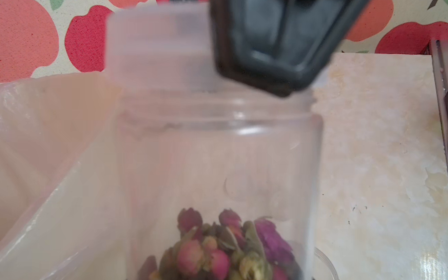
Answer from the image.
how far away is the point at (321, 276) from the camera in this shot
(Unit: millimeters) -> 313
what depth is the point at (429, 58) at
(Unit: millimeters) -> 553
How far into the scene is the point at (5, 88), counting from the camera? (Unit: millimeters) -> 269
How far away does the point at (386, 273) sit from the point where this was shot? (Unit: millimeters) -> 302
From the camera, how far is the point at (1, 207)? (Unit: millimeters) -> 259
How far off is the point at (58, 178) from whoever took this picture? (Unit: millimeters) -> 148
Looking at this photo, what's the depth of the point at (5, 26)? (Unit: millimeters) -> 431
